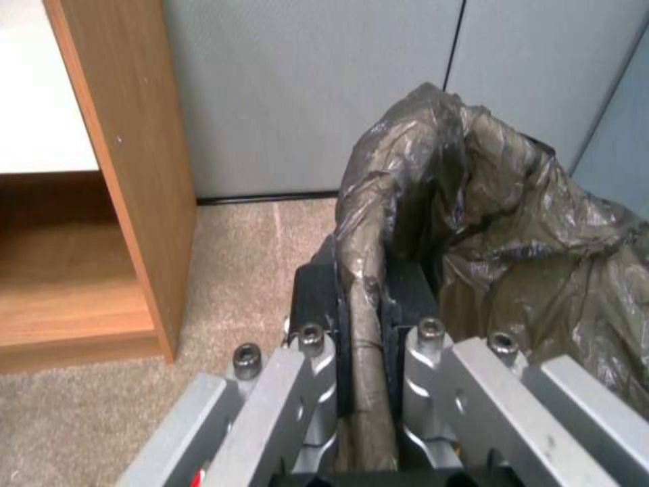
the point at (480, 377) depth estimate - 0.078 m.
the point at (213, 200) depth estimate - 0.770 m.
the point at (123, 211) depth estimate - 0.371 m.
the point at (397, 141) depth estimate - 0.149 m.
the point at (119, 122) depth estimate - 0.362 m.
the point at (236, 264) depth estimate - 0.665 m.
